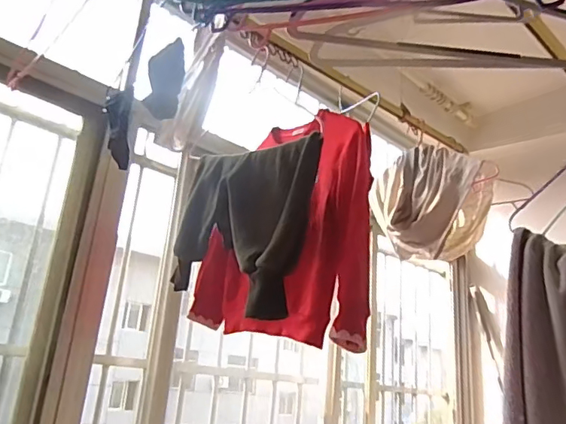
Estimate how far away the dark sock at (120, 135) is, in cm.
90.2
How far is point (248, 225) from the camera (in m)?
0.846
